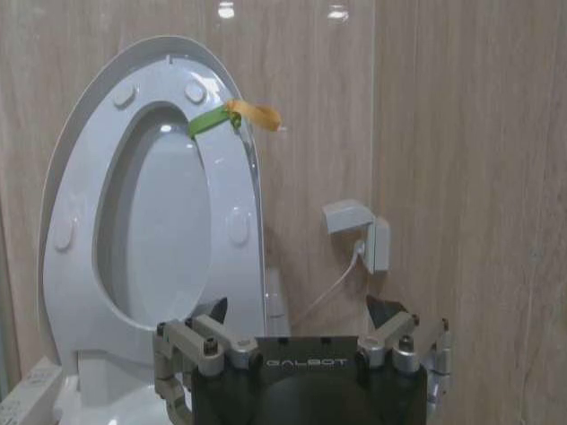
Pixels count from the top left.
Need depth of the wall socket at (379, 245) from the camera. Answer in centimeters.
It's roughly 72.3 cm from the lens.
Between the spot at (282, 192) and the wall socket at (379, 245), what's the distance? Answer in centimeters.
Somewhere around 27.4 cm.
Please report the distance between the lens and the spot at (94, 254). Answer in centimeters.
It's about 49.4 cm away.
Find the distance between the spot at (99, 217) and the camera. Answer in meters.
Approximately 0.503 m.
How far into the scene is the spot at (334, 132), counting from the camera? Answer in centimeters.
I'd say 77.2 cm.
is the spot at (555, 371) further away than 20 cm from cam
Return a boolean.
True
